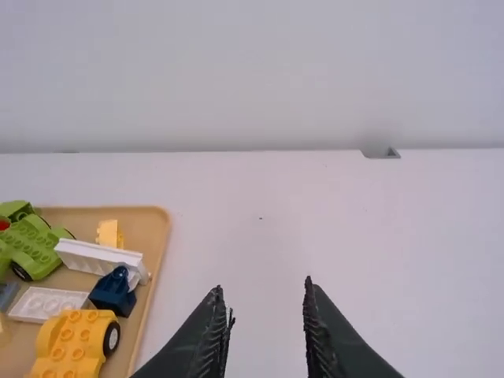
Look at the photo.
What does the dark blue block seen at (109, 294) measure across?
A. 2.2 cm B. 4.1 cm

B

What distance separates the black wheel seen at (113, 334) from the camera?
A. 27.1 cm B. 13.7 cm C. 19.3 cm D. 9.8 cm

A

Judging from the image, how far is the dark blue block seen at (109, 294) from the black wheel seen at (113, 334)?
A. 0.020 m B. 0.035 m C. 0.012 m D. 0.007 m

B

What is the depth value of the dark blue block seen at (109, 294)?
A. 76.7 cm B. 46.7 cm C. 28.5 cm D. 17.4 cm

C

